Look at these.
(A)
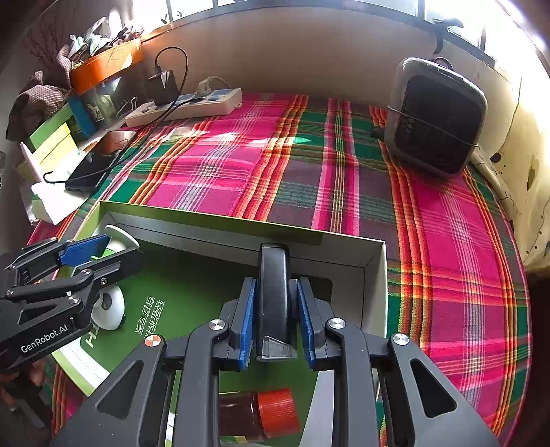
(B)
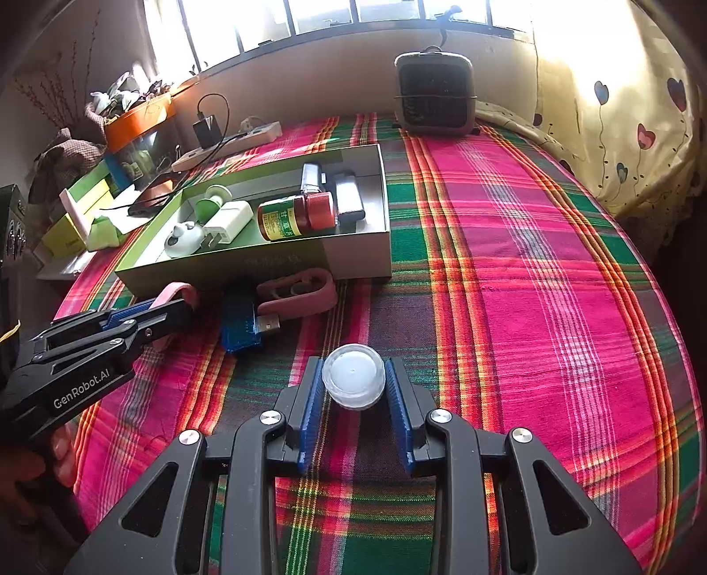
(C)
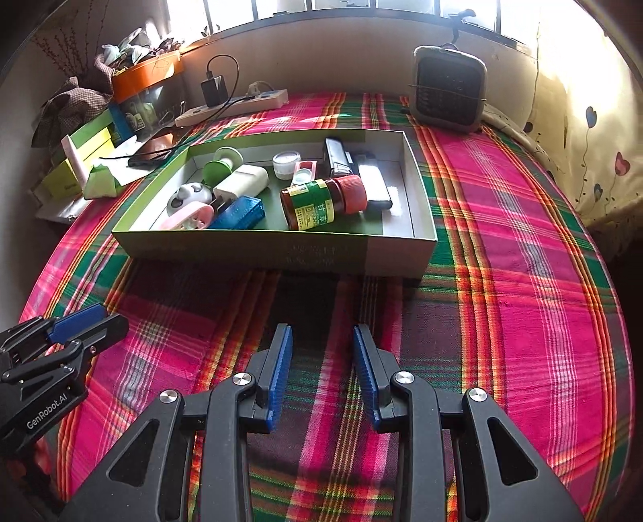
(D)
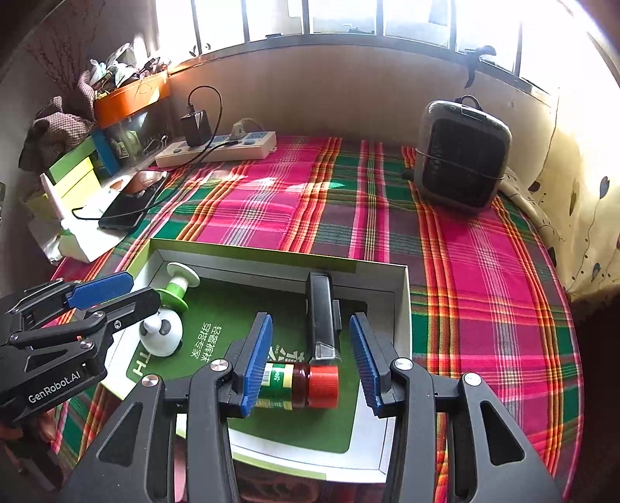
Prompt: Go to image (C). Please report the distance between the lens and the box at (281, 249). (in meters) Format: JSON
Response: {"estimate_m": 0.137}

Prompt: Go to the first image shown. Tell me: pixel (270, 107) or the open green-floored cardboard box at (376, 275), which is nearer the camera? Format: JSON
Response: {"estimate": "open green-floored cardboard box at (376, 275)"}

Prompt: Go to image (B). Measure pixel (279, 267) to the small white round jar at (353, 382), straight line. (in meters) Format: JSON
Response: {"estimate_m": 0.090}

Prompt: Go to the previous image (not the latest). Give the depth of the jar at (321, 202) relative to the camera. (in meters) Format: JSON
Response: {"estimate_m": 0.154}

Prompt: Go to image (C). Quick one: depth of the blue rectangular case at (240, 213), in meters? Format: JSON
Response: {"estimate_m": 0.168}

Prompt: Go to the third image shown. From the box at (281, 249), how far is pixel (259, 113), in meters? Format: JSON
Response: {"estimate_m": 0.388}

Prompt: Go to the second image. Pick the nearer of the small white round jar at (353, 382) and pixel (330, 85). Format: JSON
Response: {"estimate": "small white round jar at (353, 382)"}

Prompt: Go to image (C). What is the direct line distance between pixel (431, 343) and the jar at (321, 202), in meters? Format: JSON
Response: {"estimate_m": 0.107}

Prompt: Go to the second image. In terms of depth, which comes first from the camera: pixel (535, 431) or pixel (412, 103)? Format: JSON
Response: {"estimate": "pixel (535, 431)"}

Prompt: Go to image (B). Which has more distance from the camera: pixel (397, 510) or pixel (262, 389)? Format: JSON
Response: {"estimate": "pixel (262, 389)"}

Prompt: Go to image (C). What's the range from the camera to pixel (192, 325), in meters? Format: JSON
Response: {"estimate_m": 0.137}

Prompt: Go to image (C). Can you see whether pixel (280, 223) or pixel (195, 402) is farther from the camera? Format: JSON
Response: {"estimate": "pixel (280, 223)"}

